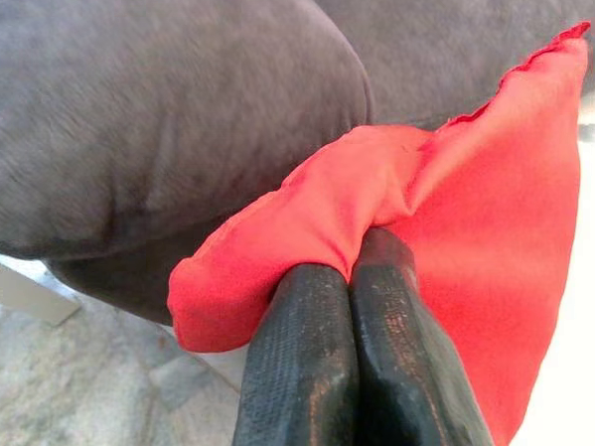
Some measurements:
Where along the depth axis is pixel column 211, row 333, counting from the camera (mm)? About 86 millimetres.
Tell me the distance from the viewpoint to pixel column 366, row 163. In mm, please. 91 millimetres.
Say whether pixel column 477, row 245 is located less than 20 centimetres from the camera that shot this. Yes
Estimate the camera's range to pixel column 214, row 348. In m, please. The camera is 0.092 metres from pixel column 214, row 348.
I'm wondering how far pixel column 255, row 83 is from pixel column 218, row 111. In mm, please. I get 27 millimetres.
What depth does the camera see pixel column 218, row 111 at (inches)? It's about 7.7 inches away.
